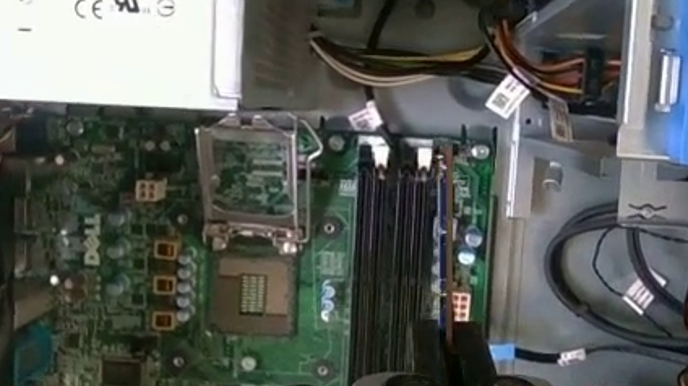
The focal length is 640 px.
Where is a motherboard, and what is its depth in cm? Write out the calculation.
Position in the image: (229, 260)
Endpoints: (52, 309), (485, 309)
Span in pixels = 485 − 52 = 433 px
Physical span ≈ 22.4 cm
Distance from the camera = focal length × physical span ÷ span in pixels = 640 × 22.4 ÷ 433 = 33.1 cm
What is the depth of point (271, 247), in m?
0.326
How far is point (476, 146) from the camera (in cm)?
32.1
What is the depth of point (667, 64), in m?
0.171
